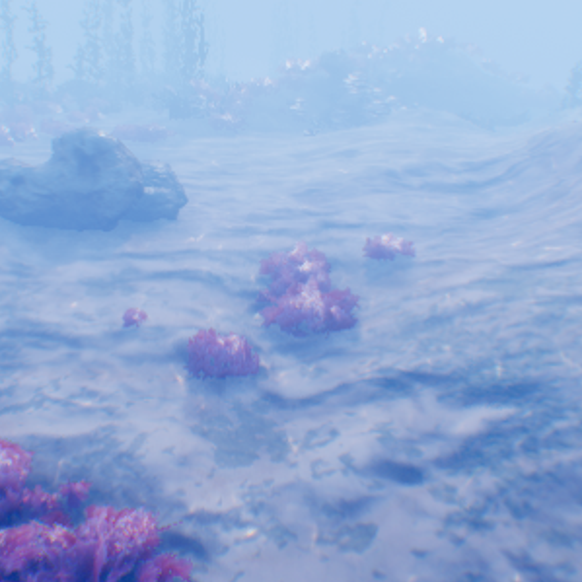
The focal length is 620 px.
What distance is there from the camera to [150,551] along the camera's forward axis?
266 inches

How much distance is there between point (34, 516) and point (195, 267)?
7158mm

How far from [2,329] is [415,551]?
24.2 ft

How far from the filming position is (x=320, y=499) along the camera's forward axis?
7727 mm

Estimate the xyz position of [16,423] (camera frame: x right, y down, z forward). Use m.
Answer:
(-3.72, 1.72, 8.53)

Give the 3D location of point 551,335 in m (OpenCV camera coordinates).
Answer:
(3.59, 0.52, 9.39)

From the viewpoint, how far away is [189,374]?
32.7ft

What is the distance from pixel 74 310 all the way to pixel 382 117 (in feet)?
69.6

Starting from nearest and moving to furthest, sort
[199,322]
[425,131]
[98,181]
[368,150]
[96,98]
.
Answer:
1. [199,322]
2. [98,181]
3. [368,150]
4. [425,131]
5. [96,98]

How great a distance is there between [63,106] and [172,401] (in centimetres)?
2556

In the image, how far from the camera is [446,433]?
8322mm

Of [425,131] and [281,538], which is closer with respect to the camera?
[281,538]

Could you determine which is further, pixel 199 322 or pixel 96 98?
pixel 96 98

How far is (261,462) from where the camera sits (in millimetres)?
8322

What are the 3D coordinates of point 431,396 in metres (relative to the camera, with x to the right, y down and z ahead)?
(1.82, 1.31, 8.99)

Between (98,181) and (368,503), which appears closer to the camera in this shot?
(368,503)

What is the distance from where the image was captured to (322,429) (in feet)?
28.9

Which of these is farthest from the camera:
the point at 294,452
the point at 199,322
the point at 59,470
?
the point at 199,322

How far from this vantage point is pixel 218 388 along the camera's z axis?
9.73 meters

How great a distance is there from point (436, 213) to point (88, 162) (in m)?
9.29

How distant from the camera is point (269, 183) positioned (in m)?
19.7

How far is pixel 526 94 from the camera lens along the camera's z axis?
129 ft

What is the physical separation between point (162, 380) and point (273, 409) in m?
1.79
